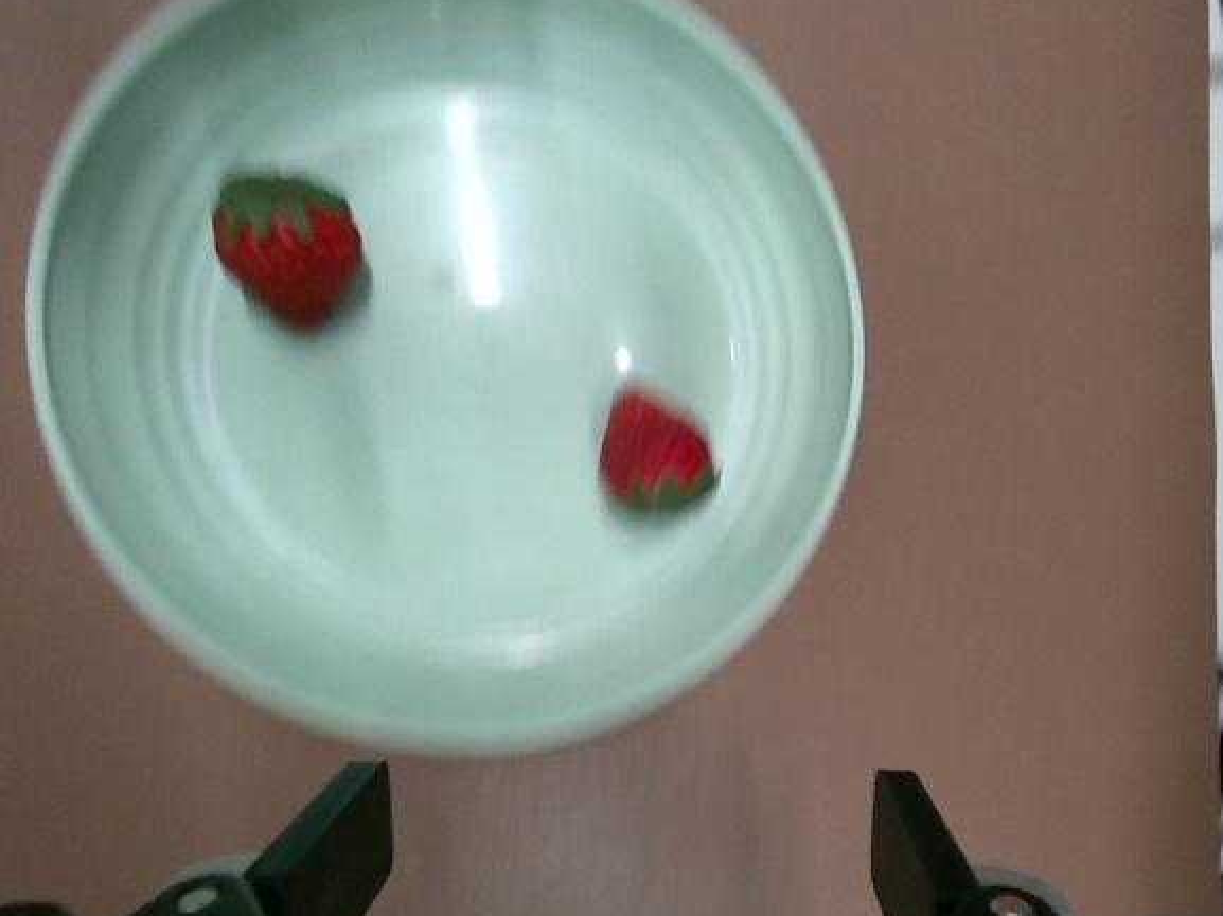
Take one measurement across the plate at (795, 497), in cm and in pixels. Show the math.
True span ≈ 19.7 cm
Edges: (30, 371), (861, 371)
Span in the image = 861 − 30 = 831 px
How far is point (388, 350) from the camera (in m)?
0.220
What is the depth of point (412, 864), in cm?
23.7
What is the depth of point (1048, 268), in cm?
26.5
